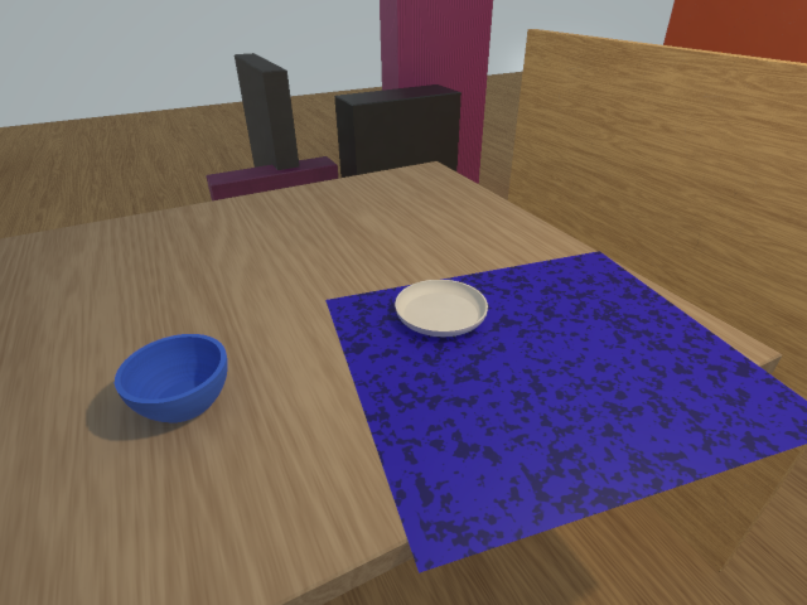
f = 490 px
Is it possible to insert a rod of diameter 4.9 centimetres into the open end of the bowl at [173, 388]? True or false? True.
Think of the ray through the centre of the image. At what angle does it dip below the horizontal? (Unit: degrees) 34
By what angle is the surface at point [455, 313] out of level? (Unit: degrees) 0
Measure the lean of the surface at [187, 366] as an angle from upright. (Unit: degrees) 31
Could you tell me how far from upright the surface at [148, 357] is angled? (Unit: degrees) 10
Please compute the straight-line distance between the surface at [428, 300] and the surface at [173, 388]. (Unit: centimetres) 30.4
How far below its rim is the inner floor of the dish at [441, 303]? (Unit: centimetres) 1.4
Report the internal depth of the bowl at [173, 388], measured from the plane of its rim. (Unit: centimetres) 4.3
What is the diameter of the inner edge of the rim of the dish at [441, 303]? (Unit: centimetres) 10.7
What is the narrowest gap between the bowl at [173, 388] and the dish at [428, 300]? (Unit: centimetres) 19.4
